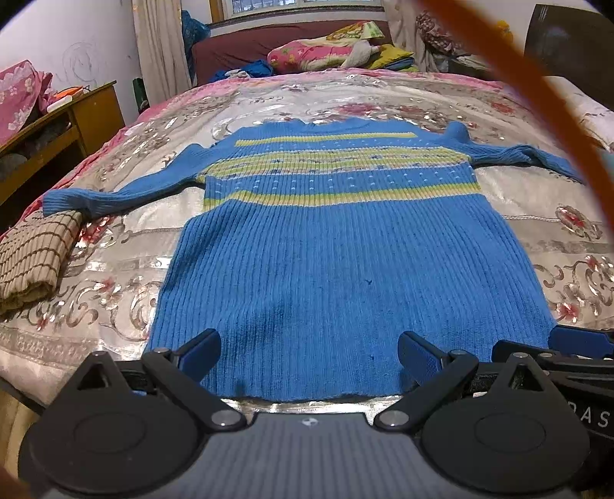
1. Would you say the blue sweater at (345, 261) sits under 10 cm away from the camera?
no
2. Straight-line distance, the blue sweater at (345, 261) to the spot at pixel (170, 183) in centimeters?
around 26.3 cm
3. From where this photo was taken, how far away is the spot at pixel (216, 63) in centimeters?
around 181.0 cm
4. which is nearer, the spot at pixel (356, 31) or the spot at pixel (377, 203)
the spot at pixel (377, 203)
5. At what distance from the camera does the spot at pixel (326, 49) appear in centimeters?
around 142.5 cm
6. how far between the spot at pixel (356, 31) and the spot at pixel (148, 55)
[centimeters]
around 162.6 cm
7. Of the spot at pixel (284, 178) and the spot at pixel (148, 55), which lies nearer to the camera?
the spot at pixel (284, 178)
